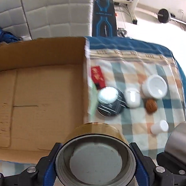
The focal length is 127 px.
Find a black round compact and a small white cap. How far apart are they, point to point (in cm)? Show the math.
Black round compact: pixel (110, 105), depth ≈ 30.7 cm
Small white cap: pixel (159, 127), depth ≈ 29.0 cm
Difference in the image plane ≈ 13.6 cm
Depth difference = 30.7 − 29.0 = 1.7 cm
Total distance = √(difference in the image plane² + depth difference²) = √(13.6² + 1.7²) = 13.7 cm
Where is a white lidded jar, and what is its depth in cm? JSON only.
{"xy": [155, 86], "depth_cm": 31.9}
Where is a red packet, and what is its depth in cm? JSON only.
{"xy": [97, 76], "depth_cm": 33.6}
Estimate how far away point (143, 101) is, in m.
0.337
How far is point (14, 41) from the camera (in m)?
0.636
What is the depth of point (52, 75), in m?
0.324
